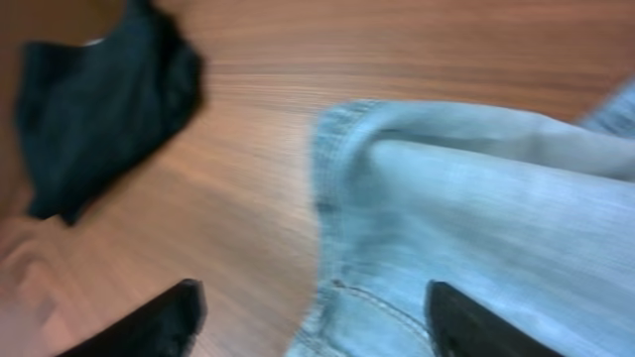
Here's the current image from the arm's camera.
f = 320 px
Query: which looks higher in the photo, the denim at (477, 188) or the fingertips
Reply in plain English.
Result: The denim at (477, 188) is higher in the photo.
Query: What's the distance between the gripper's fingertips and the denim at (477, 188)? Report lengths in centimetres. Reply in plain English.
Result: About 15.2 cm straight-line.
